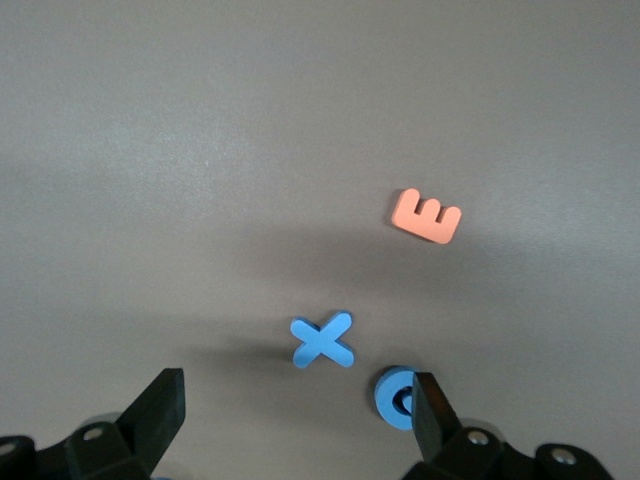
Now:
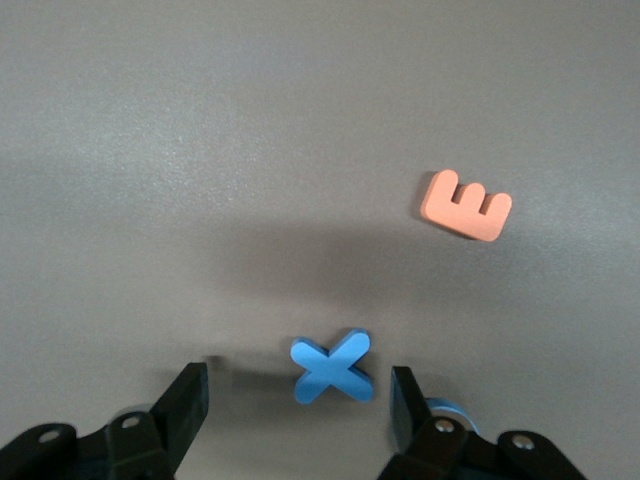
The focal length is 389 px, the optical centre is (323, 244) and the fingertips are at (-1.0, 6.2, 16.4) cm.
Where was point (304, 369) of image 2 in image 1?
[301, 341]
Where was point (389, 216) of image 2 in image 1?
[367, 223]
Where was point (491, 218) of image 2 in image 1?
[445, 226]
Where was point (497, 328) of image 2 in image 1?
[453, 311]
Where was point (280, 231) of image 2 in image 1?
[282, 234]
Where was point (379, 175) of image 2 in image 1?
[360, 191]
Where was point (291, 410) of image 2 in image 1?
[289, 372]
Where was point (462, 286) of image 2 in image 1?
[424, 278]
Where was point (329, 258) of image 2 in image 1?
[321, 255]
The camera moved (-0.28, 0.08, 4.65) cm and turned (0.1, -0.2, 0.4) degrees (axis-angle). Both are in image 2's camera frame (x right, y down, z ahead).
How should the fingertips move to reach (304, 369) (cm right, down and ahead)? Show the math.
Match in image 1: (301, 341)
Lens distortion: small
Without the rotation = (301, 341) rotated by (-0.1, 0.2, -0.4) degrees = (303, 342)
Disparity in y = 342 − 369 = -27 px
Pixels from centre = 342 − 244 = 98 px
Depth = (focal length × move down − pixels from centre × move ahead) ÷ disparity = (389 × 0.08 − 98 × 4.65) ÷ (-27) = (31.12 − 455.7) ÷ (-27) = -424.58 ÷ (-27) = 15.7 cm
Right of the camera = (x − centre x) × depth ÷ focal length = (304 − 323) × 15.7 ÷ 389 = -0.8 cm
Down from the camera = (y − centre y) × depth ÷ focal length = (369 − 244) × 15.7 ÷ 389 = 5.0 cm
Offset = (right, down, depth) − fingertips = (-0.8, 5.0, 15.7) − (-1.0, 6.2, 16.4) = (0.2, -1.2, -0.7) cm
Between the fingers? maybe
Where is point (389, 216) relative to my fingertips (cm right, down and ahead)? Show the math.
Match in image 1: (367, 223)
Lens distortion: small
Without the rotation = (367, 223) rotated by (-0.1, 0.2, -0.4) degrees = (368, 223)
Disparity in x = 368 − 389 = -21 px
Pixels from centre = 368 − 323 = 45 px
Depth = (focal length × move right − pixels from centre × move ahead) ÷ disparity = (389 × (-0.28) − 45 × 4.65) ÷ (-21) = (-108.92 − 209.25) ÷ (-21) = -318.17 ÷ (-21) = 15.2 cm
Right of the camera = (x − centre x) × depth ÷ focal length = (389 − 323) × 15.2 ÷ 389 = 2.6 cm
Down from the camera = (y − centre y) × depth ÷ focal length = (216 − 244) × 15.2 ÷ 389 = -1.1 cm
Offset = (right, down, depth) − fingertips = (2.6, -1.1, 15.2) − (-1.0, 6.2, 16.4) = (3.6, -7.3, -1.2) cm
Between the fingers? no
